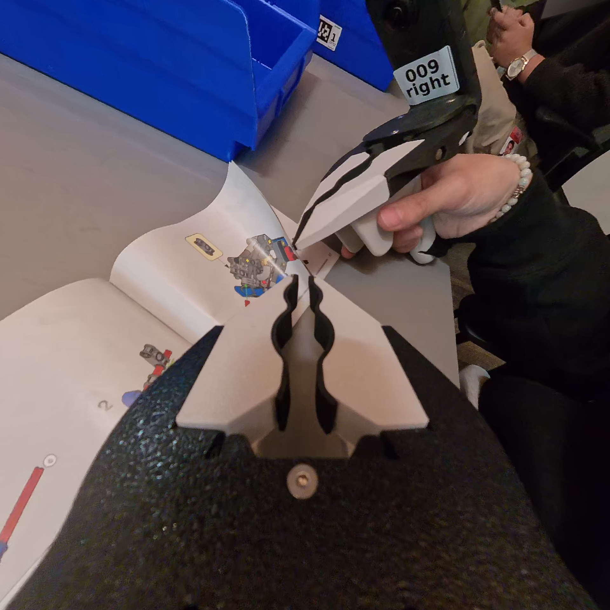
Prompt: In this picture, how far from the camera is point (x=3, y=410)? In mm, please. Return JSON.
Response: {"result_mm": 114}

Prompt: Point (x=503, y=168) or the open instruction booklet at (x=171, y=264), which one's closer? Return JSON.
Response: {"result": "open instruction booklet at (x=171, y=264)"}

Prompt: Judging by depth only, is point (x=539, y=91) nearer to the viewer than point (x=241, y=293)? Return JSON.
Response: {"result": false}

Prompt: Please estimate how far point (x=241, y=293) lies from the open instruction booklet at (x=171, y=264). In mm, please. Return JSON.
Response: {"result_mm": 45}

